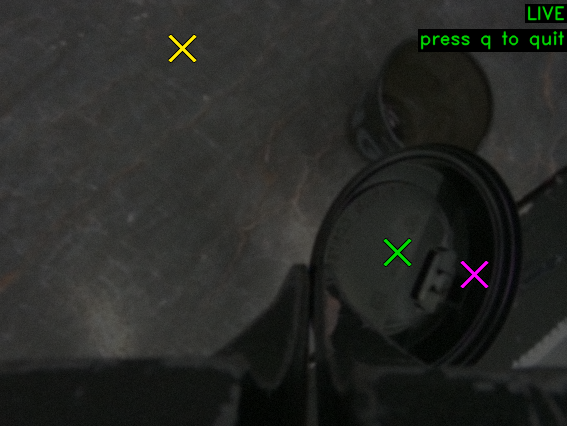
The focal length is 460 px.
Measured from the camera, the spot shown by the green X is 17.0cm away.
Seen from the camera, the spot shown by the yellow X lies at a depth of 35.3cm.
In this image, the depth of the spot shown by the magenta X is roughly 17.7cm.
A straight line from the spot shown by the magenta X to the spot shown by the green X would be 3.5cm long.
